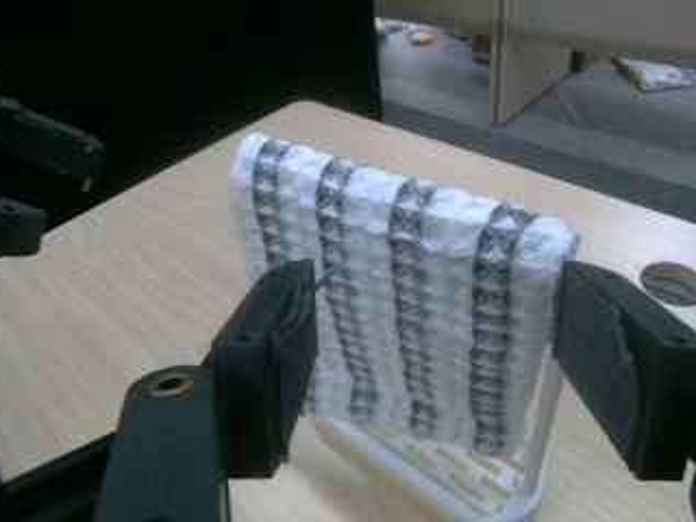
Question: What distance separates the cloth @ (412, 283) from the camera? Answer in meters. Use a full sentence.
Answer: The camera is separated from the cloth @ (412, 283) by 0.174 meters.

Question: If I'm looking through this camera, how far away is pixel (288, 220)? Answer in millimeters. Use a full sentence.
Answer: The distance from the camera to pixel (288, 220) is 198 millimeters.

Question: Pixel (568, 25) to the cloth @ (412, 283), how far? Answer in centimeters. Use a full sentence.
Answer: Measured point to point, pixel (568, 25) and the cloth @ (412, 283) are 156.3 centimeters apart.

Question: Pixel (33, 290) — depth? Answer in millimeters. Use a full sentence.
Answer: Relative to the camera, pixel (33, 290) sits at a depth of 480 millimeters.

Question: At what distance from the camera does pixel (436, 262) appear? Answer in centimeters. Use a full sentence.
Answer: The distance from the camera to pixel (436, 262) is 16.0 centimeters.

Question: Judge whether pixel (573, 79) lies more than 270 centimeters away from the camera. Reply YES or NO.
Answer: NO

